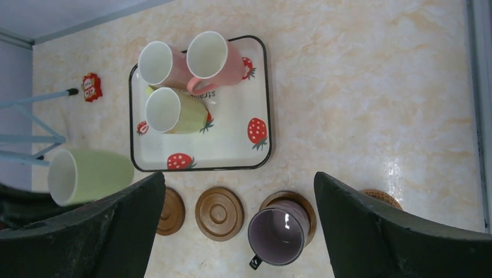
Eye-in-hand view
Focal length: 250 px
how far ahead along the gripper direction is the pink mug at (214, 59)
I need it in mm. Close to 331 millimeters.
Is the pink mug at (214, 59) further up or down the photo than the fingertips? In the photo, the pink mug at (214, 59) appears further up.
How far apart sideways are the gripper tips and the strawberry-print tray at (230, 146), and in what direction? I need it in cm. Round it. Maybe 3 centimeters to the left.
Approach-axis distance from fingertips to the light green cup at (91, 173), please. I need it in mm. Approx. 117 millimeters.
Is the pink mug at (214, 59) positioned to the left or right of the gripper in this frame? I'm going with left.
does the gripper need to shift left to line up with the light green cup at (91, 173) Yes
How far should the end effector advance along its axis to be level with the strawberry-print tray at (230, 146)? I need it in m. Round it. About 0.25 meters, forward only.
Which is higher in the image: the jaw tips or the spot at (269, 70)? The spot at (269, 70) is higher in the image.
